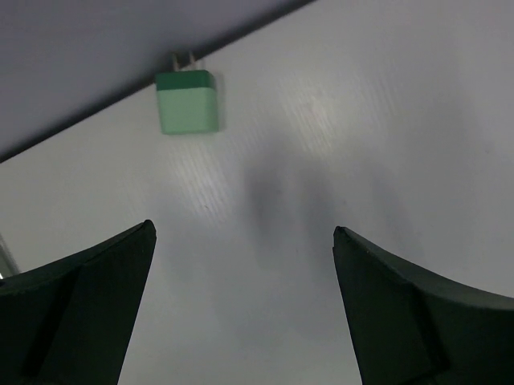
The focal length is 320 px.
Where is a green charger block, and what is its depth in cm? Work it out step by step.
Location: (186, 92)
Opposite edges: (185, 71), (189, 132)
Apparent span = √((189 - 185)² + (132 - 71)²) = 61 px
True span ≈ 4.3 cm
Distance from the camera = focal length × true span / apparent span = 320 × 4.3 / 61 = 22.6 cm
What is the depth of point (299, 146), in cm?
25.1
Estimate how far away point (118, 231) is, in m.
0.275
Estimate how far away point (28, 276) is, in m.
0.084
